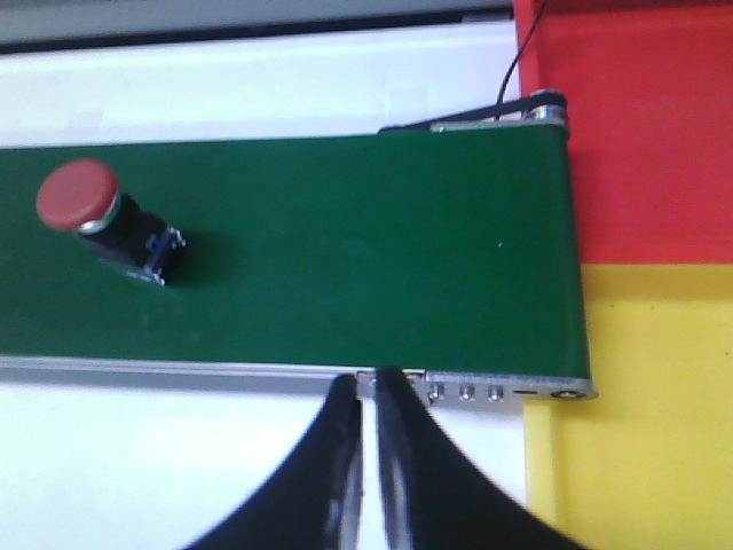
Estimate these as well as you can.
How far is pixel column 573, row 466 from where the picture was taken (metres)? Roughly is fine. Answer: About 0.30 m
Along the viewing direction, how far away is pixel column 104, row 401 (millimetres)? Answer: About 370 mm
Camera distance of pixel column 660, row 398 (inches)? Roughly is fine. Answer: About 12 in
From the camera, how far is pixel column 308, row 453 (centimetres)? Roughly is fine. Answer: About 11 cm
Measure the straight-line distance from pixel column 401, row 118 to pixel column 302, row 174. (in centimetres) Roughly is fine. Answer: About 12 cm
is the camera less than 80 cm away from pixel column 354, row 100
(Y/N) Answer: Y
